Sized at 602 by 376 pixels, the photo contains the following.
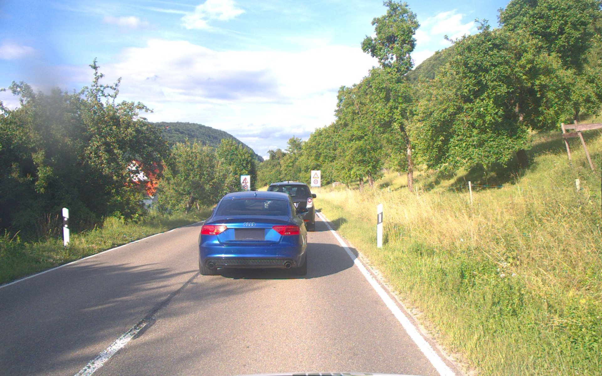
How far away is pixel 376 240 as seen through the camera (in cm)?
1311

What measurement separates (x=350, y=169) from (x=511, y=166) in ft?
74.7

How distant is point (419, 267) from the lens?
805cm

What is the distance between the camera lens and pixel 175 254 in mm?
11367

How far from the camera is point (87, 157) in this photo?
2147 centimetres

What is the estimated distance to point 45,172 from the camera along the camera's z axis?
1521 centimetres

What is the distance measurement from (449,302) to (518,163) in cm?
1969

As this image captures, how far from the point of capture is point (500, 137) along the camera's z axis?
20.1 meters

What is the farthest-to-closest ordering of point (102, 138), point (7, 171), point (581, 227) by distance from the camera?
point (102, 138) > point (7, 171) > point (581, 227)

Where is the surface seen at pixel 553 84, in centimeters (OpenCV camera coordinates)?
(999, -388, 2044)

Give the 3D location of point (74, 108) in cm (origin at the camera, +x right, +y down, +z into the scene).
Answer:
(-1070, -336, 2344)

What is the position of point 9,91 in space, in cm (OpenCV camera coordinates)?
(-1279, -385, 2184)

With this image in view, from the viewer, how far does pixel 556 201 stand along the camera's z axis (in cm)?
954

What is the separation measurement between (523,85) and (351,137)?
66.0ft

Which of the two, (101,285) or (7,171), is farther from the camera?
(7,171)

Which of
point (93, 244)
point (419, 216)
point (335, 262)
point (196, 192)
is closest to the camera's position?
point (335, 262)

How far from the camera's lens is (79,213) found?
16.8m

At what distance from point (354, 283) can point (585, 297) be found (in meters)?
3.29

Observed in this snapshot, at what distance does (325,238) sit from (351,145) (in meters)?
24.7

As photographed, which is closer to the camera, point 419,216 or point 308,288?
point 308,288

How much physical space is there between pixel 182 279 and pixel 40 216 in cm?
896

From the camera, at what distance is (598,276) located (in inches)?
260

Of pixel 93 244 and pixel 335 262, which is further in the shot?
pixel 93 244
